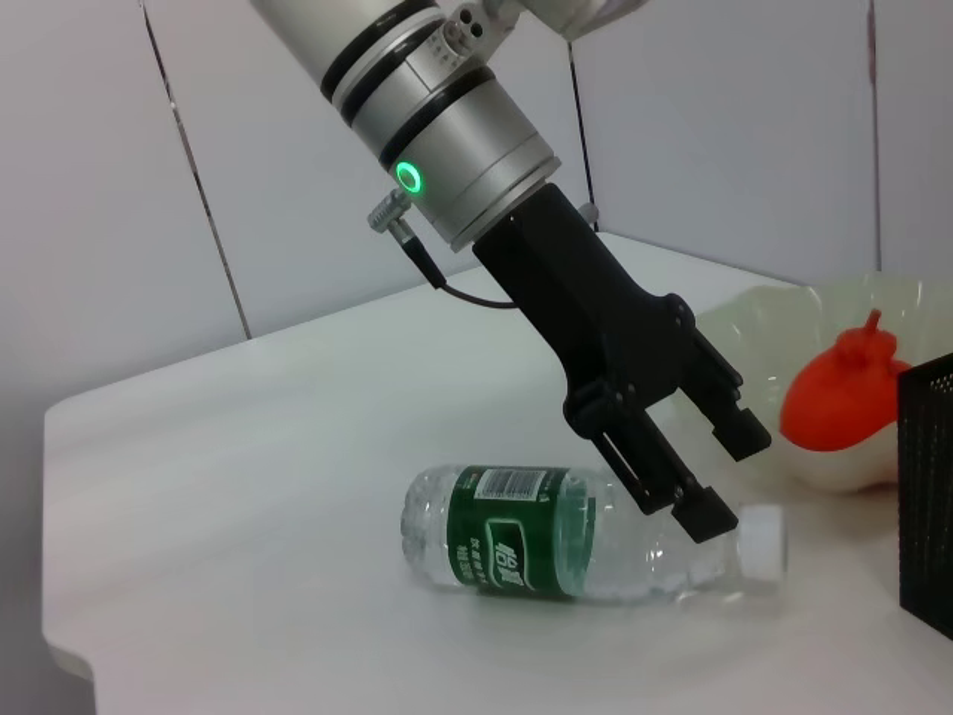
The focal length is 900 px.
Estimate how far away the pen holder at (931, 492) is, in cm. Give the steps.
Real size: about 11.0 cm
Edge pixels: (925, 364), (925, 621)
Apparent size = 621 - 364 = 257 px
Distance from the camera = focal length * real size / apparent size = 900 * 11.0 / 257 = 38.5 cm
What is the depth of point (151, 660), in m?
0.459
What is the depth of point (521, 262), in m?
0.341
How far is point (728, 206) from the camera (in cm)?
80.7
